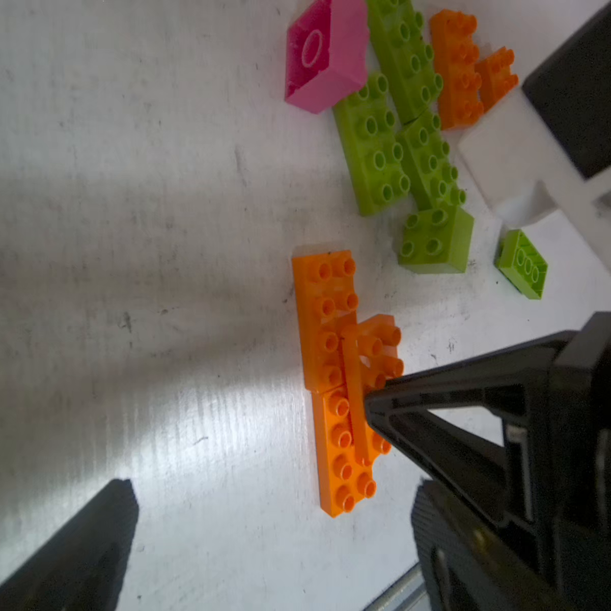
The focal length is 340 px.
Seen from my wrist camera, is the green cube at (435, 251) above or below my line, and how far?
Options: up by 29 mm | down by 29 mm
up by 29 mm
Estimate the straight-line distance from the gripper tips to the orange lego assembly at (499, 81).
Options: 296 mm | 142 mm
296 mm
Give the distance from the end effector fingertips to the small pink plastic brick at (329, 32).
Options: 82 mm | 156 mm | 43 mm | 22 mm
156 mm
does the gripper need to shift right to line up with the green cube at (435, 251)
Options: Yes | No
Yes
Looking down the gripper's axis, how far ahead of the tips is the green cube at (435, 251)?
Options: 114 mm | 61 mm
114 mm
